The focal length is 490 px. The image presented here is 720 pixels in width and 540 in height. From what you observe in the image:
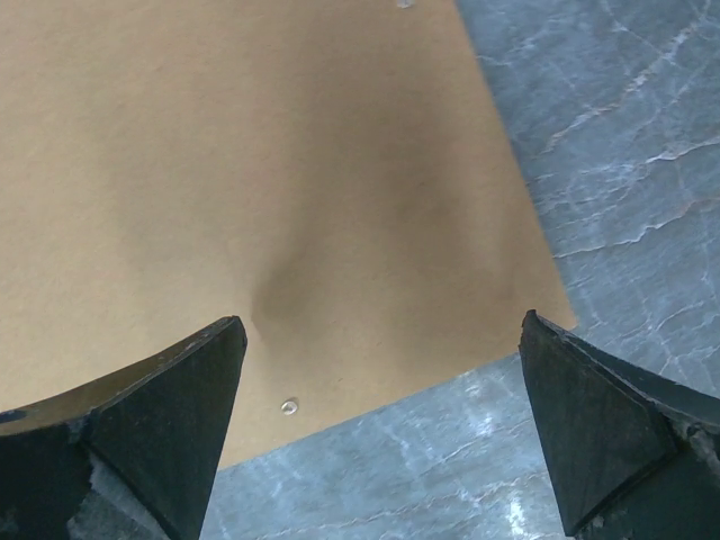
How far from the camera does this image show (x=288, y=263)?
16.5cm

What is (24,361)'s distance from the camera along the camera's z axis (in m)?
0.180

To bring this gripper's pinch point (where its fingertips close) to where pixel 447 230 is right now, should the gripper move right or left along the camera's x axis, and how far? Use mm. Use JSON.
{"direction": "right", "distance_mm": 22}

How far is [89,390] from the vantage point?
3.59 inches

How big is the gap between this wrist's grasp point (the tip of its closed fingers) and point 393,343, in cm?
2.2

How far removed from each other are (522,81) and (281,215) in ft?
0.286

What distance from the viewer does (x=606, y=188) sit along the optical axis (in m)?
0.154

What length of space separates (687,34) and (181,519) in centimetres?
19.0

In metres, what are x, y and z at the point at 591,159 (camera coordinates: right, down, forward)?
(0.074, -0.036, 0.152)

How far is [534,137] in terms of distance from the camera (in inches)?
5.98

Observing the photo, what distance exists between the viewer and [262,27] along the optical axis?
149 mm

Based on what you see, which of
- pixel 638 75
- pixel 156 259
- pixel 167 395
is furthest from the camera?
pixel 156 259

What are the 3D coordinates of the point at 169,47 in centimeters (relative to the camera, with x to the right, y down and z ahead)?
(-5.8, -6.8, 15.2)

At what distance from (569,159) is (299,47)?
0.092m

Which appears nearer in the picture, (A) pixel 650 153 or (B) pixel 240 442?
(A) pixel 650 153

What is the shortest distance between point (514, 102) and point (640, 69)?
0.131 feet

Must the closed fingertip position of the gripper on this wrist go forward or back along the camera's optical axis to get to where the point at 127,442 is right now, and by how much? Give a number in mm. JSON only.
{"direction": "back", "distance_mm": 65}

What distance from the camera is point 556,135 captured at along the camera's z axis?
0.496 ft

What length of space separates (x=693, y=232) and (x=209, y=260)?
0.532 ft

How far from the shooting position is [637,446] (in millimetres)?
77

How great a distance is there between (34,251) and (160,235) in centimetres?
4.4

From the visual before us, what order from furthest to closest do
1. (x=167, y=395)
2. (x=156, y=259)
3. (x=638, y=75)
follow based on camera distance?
(x=156, y=259)
(x=638, y=75)
(x=167, y=395)

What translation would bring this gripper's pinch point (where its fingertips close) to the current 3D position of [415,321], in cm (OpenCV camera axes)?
(1.3, 0.0, 1.8)

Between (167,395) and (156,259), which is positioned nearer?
(167,395)

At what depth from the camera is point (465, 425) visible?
176 millimetres

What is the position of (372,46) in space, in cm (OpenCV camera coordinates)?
(0.4, -6.8, 14.8)

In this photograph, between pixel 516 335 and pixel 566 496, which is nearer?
pixel 566 496
